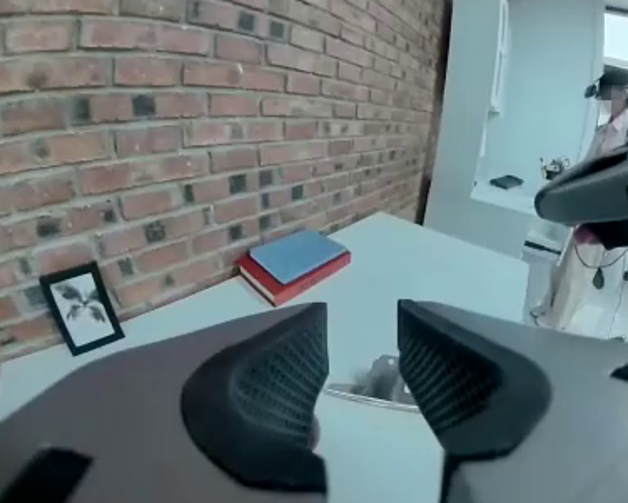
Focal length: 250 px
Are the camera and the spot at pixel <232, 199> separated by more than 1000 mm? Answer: No
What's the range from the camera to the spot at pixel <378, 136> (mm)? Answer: 864 mm
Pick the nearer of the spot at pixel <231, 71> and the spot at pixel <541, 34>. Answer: The spot at pixel <231, 71>
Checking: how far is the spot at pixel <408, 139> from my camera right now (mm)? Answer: 1037 mm
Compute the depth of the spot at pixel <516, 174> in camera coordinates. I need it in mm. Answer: 1836 mm
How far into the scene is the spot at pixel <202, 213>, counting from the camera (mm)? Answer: 535 mm
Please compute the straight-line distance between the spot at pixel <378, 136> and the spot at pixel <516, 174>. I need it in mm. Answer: 1960 mm
